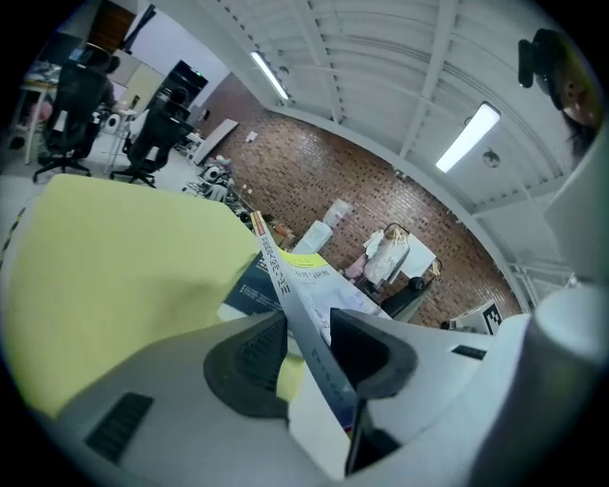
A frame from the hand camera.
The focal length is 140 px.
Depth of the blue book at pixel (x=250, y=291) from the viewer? 9.5in
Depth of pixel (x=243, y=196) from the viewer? 123.4in
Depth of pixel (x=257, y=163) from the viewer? 121.9in
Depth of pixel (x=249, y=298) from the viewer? 8.9in
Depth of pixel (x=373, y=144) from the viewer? 93.6in
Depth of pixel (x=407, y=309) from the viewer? 70.2in
